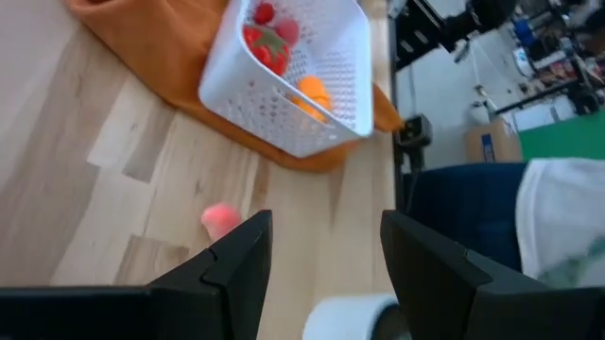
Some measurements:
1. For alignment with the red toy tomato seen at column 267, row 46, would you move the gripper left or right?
left
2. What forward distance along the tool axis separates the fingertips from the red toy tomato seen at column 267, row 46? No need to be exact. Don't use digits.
twenty-one centimetres
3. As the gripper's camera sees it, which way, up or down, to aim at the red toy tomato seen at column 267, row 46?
up
